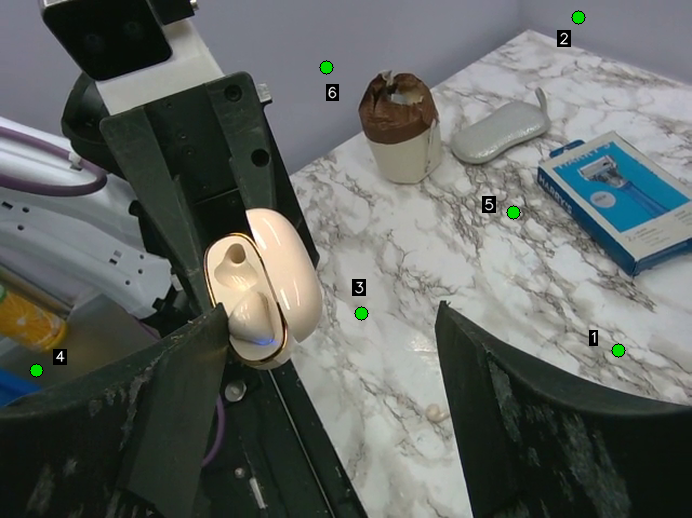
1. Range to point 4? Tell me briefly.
About 27.4 inches.
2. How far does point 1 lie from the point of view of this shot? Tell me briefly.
About 17.6 inches from the camera.
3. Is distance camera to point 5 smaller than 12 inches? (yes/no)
No.
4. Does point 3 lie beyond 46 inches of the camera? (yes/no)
No.
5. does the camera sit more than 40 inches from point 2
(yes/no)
No.
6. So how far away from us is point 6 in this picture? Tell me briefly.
It's about 28.8 inches away.
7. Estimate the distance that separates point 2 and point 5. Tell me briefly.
Straight line: 16.8 inches.
